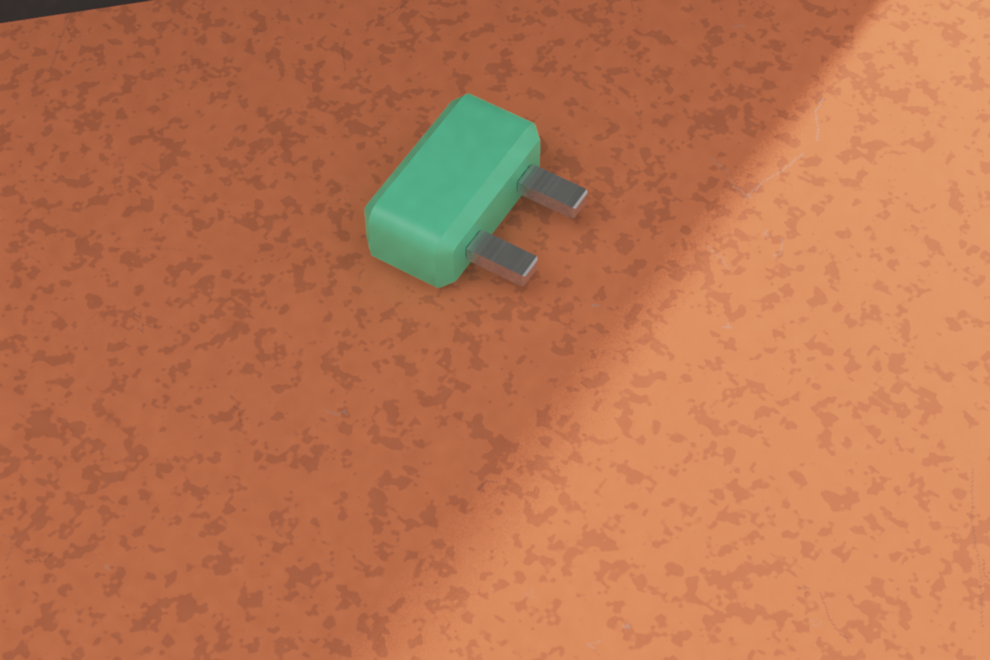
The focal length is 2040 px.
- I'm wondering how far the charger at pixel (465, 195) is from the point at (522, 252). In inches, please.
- 0.7 in
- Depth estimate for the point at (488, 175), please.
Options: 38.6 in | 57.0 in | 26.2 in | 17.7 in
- 17.7 in
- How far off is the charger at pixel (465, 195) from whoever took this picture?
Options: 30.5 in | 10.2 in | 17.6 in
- 17.6 in
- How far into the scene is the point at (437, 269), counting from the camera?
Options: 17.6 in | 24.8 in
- 17.6 in
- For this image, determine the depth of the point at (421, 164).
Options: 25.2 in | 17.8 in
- 17.8 in
